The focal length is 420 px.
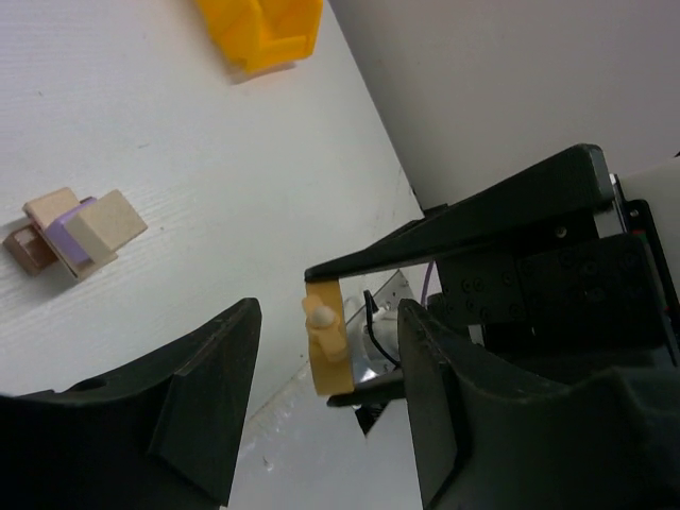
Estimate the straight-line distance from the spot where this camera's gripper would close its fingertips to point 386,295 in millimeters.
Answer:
429

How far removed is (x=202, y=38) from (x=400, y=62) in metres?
0.34

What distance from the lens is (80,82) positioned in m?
0.34

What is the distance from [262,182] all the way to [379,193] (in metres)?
0.21

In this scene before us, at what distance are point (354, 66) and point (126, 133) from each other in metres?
0.40

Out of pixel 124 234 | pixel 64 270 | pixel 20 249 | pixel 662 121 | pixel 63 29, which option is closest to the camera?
pixel 124 234

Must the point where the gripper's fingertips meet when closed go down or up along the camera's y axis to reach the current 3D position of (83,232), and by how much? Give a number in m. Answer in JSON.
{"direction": "up", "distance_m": 0.033}

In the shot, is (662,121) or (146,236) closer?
(146,236)

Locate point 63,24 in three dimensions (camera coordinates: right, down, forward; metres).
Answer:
(-0.231, -0.194, 0.338)

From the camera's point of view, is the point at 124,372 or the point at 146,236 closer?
the point at 124,372

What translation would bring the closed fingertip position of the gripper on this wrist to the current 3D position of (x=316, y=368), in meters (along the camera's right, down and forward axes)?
(-0.005, 0.026, 0.013)

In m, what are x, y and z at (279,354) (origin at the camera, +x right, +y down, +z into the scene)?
(-0.066, 0.097, 0.431)

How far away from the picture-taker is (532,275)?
6.86 inches

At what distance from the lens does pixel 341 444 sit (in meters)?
0.47

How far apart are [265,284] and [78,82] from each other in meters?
0.24

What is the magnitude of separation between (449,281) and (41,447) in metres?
0.19

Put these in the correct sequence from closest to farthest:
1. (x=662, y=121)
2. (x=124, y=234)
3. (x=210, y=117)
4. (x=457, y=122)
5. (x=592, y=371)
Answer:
(x=592, y=371)
(x=124, y=234)
(x=210, y=117)
(x=662, y=121)
(x=457, y=122)

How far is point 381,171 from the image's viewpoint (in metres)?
0.63

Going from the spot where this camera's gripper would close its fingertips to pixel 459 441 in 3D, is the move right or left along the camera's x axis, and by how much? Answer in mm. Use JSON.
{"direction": "right", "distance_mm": 26}

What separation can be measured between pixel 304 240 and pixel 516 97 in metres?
0.39

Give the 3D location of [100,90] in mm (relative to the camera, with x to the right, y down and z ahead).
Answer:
(-207, -145, 349)

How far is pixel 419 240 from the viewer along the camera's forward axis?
169 millimetres

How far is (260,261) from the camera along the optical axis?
436 mm

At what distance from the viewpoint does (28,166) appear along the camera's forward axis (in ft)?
0.99

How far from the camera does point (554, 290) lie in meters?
0.17

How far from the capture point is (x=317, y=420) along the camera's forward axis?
17.61 inches

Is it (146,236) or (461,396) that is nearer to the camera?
(461,396)
